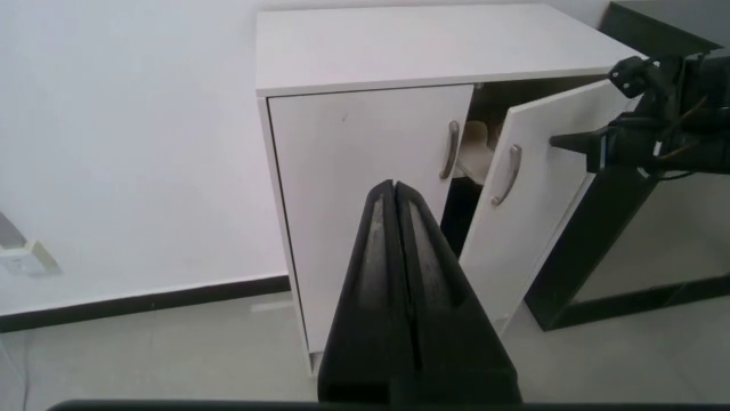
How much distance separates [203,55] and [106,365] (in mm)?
916

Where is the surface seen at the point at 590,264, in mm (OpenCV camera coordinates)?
(604, 147, 994)

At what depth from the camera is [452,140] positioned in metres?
0.561

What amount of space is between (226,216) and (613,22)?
3.346 feet

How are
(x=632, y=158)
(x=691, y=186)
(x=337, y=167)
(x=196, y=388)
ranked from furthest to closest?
(x=196, y=388), (x=691, y=186), (x=337, y=167), (x=632, y=158)

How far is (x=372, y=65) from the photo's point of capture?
1.642ft

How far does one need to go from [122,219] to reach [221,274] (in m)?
0.323

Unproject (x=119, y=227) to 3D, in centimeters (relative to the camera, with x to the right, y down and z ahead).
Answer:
(-61.4, 4.5, 91.4)

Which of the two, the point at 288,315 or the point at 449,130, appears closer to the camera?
the point at 449,130

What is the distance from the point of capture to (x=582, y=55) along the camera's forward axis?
0.572 meters

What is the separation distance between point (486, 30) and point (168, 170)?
714 mm

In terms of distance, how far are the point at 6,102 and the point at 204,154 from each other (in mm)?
338

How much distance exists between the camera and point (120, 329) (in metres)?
1.101

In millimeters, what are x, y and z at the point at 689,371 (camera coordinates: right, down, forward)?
(1010, 506, 1151)

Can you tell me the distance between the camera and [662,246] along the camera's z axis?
0.983 meters

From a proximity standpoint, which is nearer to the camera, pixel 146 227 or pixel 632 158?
pixel 632 158

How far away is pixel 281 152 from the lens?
0.508m

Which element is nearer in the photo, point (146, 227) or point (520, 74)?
point (520, 74)

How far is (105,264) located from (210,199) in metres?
0.374

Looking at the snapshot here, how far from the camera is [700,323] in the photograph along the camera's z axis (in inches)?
49.72

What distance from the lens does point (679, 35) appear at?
71.5 centimetres

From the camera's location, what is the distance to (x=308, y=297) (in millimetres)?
812

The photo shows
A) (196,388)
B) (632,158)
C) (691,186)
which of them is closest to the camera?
(632,158)
